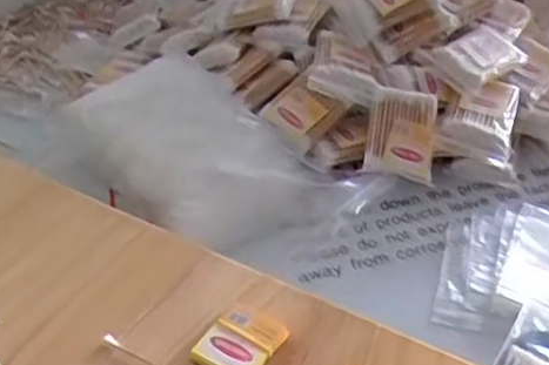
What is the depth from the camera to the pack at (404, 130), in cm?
64.9
